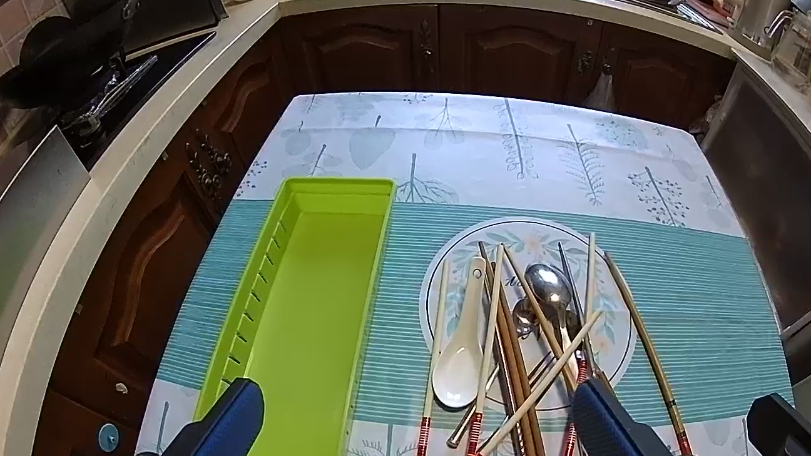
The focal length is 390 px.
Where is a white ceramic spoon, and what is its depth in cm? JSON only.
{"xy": [456, 369], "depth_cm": 29.7}
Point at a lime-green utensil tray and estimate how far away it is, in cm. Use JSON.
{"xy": [293, 330], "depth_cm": 32.5}
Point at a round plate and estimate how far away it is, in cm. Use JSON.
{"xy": [533, 239], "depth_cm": 37.4}
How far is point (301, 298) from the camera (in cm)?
34.2
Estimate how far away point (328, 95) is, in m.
0.55
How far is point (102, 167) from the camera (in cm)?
34.7
